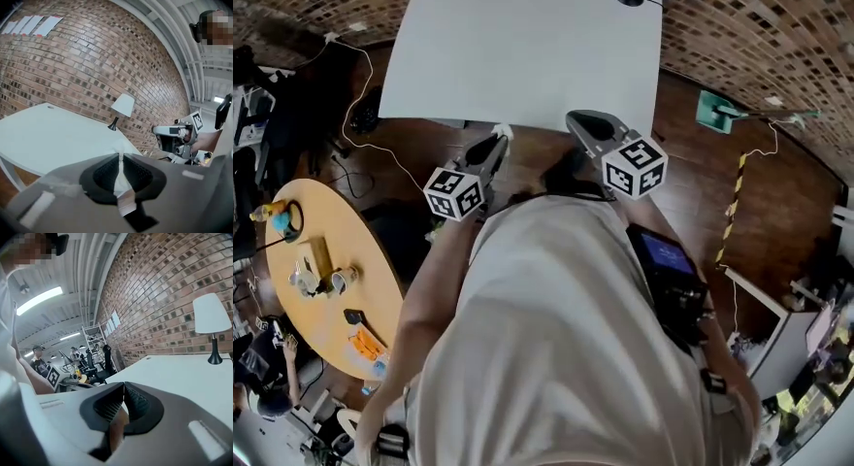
Question: What's the depth to the surface at <134, 286>? No need to be exact.
Answer: 0.6 m

Question: Guess how far the surface at <67, 312> is from the lens. No need to be exact.
Answer: 2.5 m

Question: Depth of the surface at <174, 369> from the viewer? No need to be exact.
Answer: 0.3 m

